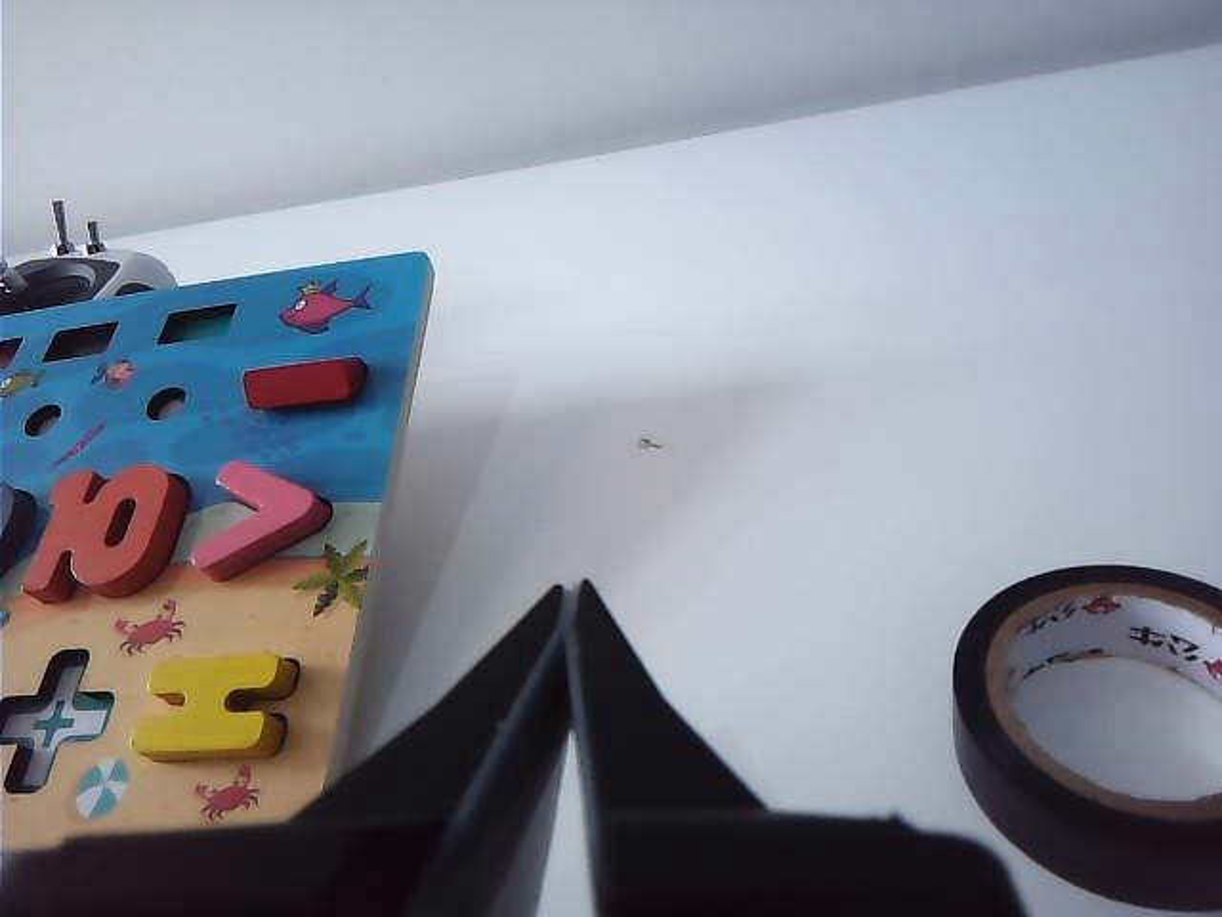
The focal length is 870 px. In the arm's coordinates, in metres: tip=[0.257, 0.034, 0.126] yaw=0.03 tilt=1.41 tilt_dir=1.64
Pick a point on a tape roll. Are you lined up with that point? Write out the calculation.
Tape roll: pixel (1131, 849)
Spot straight below the gripper: (645, 856)
Offset right in the picture ≈ 0.083 m
Offset up in the picture ≈ -0.017 m
Picture right, in the arm's axes = (cos(yaw), sin(yaw)) = (cos(0.03), sin(0.03)) = (1.000, 0.030)
Picture up, in the arm's axes = (-sin(yaw), cos(yaw)) = (-0.030, 1.000)
Move = offset right · picture right + offset up · picture up = 0.083 · (1.000, 0.030) + (-0.017) · (-0.030, 1.000) = (0.084, -0.015) m
New position = tip + move = (0.257, 0.034) + (0.084, -0.015) = (0.341, 0.019) m
Distance to move = √(0.084² + (-0.015)²) = 0.085 m
Lined up (within 0.02 m)? 0.085 ≥ 0.02, so no
